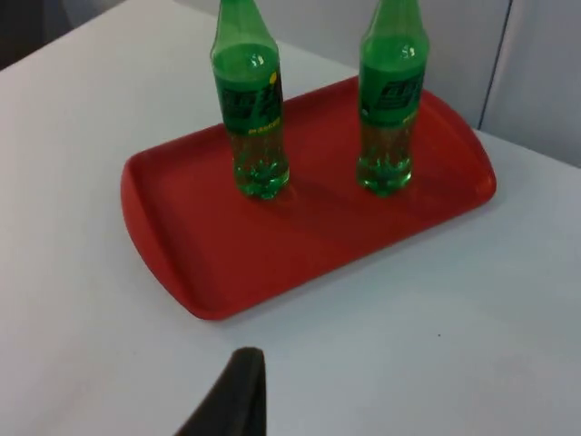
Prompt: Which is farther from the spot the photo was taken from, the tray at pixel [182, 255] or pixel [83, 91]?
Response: Pixel [83, 91].

